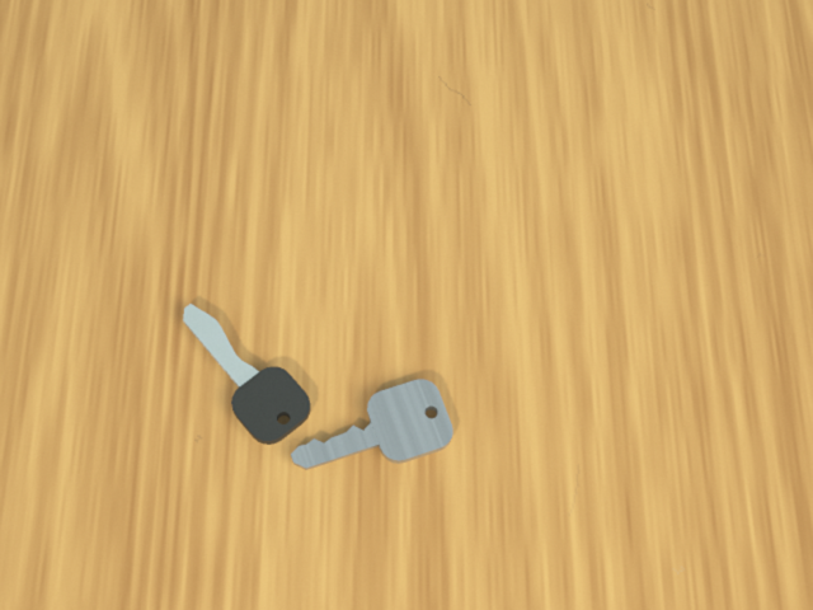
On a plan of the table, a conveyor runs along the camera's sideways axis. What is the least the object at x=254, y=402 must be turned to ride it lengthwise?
49°
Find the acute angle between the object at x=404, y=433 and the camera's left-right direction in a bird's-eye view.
20°
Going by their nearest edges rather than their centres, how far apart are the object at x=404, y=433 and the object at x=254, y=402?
0.005 m
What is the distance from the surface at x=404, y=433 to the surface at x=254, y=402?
0.046 m
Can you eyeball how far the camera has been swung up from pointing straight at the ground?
24°
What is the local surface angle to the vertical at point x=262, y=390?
90°
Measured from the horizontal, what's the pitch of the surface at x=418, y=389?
0°
